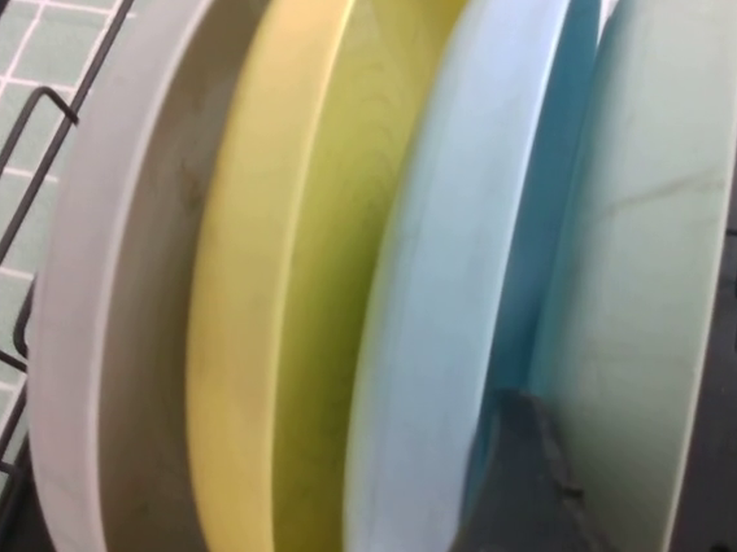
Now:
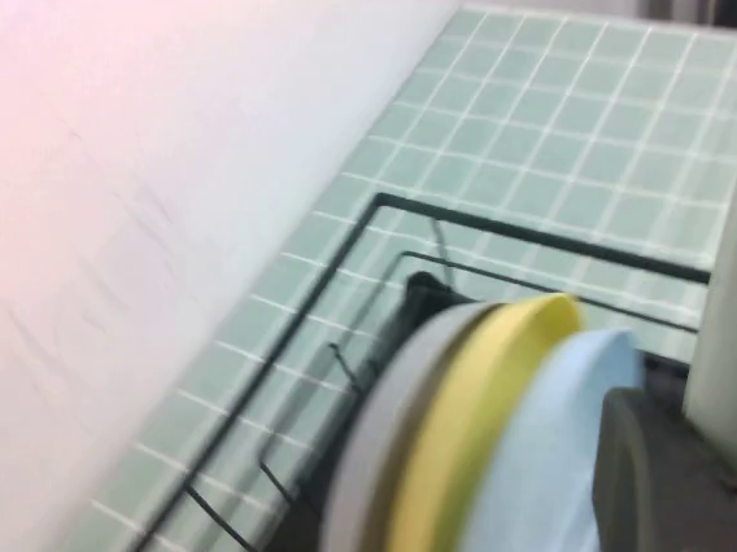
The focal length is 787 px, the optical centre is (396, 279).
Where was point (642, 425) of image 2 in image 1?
on the gripper
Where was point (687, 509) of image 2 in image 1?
on the gripper
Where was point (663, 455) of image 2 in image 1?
on the gripper
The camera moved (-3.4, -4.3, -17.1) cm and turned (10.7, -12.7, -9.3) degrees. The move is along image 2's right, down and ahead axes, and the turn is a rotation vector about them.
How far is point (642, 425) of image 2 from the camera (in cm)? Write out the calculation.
Match in image 1: it moves with the camera, so can't triangulate
Depth ≈ 9.9 cm
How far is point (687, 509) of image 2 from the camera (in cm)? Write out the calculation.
Match in image 1: it moves with the camera, so can't triangulate
Depth ≈ 7.9 cm
